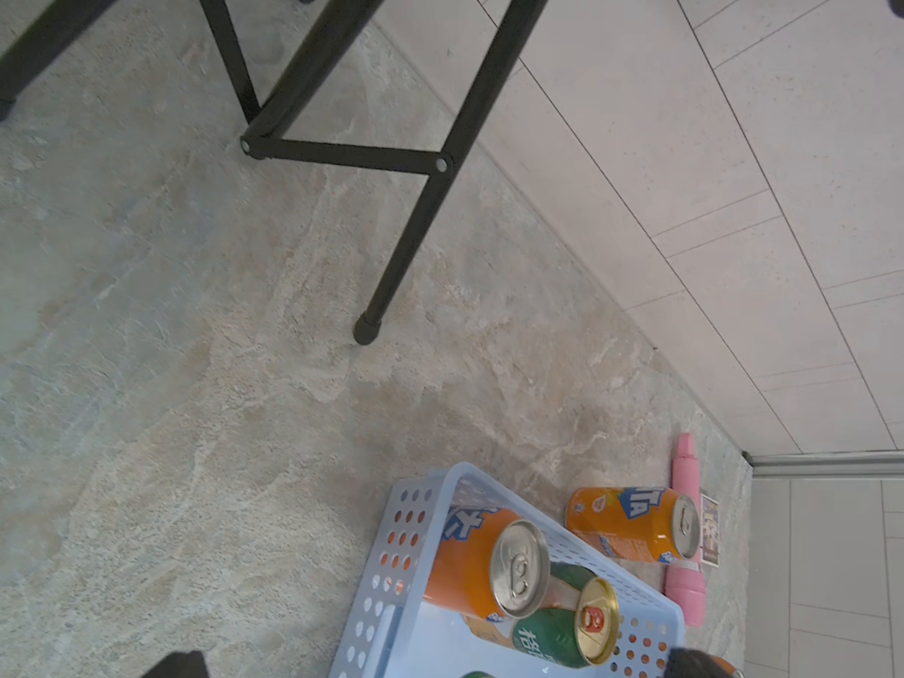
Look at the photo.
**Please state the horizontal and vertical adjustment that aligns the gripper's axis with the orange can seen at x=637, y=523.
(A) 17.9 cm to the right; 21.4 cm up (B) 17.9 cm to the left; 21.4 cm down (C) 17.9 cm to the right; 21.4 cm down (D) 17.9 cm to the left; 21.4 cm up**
C

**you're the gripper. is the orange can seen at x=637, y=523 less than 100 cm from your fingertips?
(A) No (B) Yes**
B

